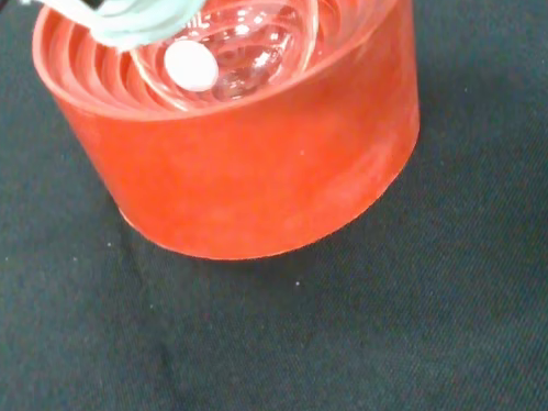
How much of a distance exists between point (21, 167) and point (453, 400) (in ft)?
0.491

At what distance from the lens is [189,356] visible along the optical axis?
0.160 m

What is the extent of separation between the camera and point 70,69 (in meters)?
0.166

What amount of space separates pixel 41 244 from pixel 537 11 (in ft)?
0.544

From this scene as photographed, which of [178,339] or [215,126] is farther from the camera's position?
[178,339]

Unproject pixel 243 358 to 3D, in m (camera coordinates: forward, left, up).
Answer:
(0.157, 0.007, -0.036)

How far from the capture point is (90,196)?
0.201 metres

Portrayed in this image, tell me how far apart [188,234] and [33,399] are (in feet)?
0.180

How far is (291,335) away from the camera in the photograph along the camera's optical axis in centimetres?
15.9

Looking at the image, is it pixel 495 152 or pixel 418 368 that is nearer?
pixel 418 368

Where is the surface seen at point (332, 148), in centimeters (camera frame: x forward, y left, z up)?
(15.5, -1.3, 1.3)

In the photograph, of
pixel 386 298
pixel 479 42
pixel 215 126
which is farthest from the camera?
pixel 479 42

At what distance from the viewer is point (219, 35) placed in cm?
16.2

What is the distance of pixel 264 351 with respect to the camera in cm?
15.7

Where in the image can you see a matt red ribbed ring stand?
(256, 159)

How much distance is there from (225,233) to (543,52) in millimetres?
110

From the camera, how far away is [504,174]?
0.177 meters

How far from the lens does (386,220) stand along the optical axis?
0.174 m
